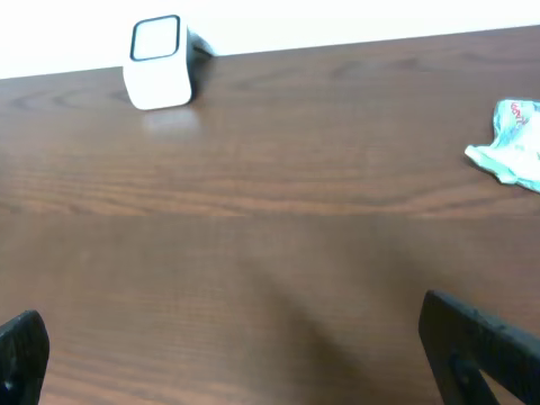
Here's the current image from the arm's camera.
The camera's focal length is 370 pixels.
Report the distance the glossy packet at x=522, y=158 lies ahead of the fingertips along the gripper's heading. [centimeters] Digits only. 22.4
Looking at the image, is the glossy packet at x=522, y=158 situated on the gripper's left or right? right
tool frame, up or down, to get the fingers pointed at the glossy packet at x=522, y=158 down
